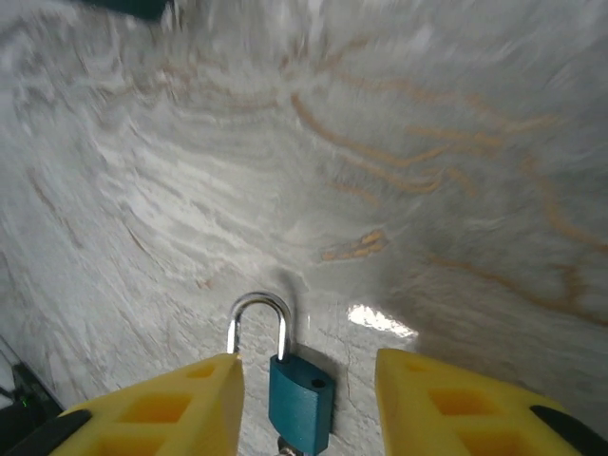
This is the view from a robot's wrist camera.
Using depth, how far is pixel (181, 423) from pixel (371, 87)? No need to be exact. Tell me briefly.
The Euclidean distance from pixel (181, 423) to pixel (371, 87) measures 86 mm.
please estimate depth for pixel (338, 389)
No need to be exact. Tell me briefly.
Pixel (338, 389) lies at roughly 119 mm from the camera.
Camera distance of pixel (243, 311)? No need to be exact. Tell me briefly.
From the lens, pixel (243, 311) is about 146 mm away.
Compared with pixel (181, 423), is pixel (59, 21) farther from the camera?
Yep
